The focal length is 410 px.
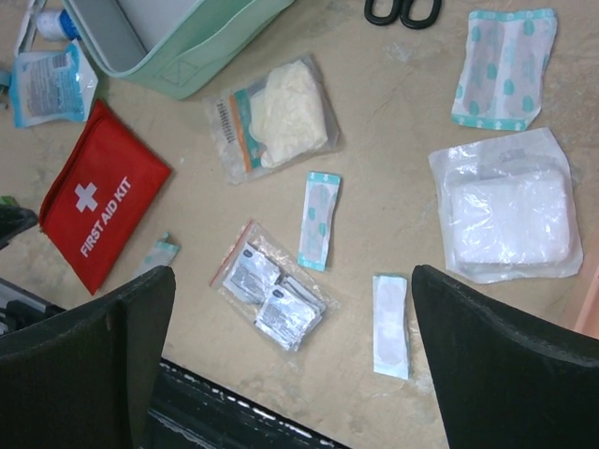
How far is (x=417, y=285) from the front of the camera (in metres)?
0.147

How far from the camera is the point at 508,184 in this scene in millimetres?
305

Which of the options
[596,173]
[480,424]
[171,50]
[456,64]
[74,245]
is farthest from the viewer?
[74,245]

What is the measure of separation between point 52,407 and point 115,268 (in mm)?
448

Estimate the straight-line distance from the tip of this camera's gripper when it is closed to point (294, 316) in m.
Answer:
0.239

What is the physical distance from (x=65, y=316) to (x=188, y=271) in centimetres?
35.4

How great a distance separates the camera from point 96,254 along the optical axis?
0.473m

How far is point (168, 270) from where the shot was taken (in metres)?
0.143

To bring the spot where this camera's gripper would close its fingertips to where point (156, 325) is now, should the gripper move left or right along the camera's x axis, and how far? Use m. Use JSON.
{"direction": "left", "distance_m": 0.043}

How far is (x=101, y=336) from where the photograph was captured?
9.4 centimetres

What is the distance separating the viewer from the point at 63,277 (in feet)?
1.724

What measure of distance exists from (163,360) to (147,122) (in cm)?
27.3

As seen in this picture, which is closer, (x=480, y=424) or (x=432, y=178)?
(x=480, y=424)

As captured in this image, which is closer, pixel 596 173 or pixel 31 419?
pixel 31 419

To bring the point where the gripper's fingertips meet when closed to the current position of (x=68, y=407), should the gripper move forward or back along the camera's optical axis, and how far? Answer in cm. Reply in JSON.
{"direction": "back", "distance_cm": 6.9}

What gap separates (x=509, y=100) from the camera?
1.018ft

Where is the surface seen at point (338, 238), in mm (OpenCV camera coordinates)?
(35, 13, 372)

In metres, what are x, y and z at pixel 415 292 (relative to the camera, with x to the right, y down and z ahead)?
(0.042, 0.025, 0.149)

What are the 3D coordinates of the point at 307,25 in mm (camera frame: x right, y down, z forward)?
(7, -183, 375)

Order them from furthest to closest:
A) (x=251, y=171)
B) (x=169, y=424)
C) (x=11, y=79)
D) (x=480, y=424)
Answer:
(x=11, y=79) > (x=169, y=424) > (x=251, y=171) > (x=480, y=424)

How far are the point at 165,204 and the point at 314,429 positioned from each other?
282mm

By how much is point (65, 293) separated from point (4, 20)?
1.253 ft

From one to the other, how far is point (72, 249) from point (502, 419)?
1.695 ft

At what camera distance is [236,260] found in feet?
1.367

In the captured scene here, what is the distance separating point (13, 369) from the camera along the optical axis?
0.212 feet

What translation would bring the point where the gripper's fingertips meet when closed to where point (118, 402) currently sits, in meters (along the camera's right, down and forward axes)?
(-0.044, 0.028, -0.048)
